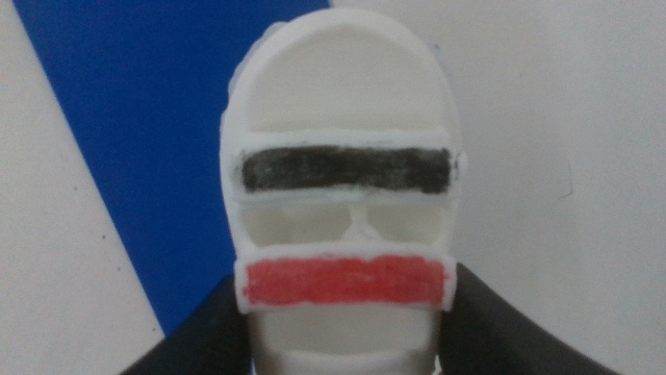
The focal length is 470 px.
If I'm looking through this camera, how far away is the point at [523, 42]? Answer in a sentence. The point at [523, 42] sits about 8.1 inches away.
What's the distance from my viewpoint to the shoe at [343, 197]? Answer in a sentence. The depth is 3.7 inches.
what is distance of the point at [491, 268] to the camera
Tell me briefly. Approximately 9.1 inches.
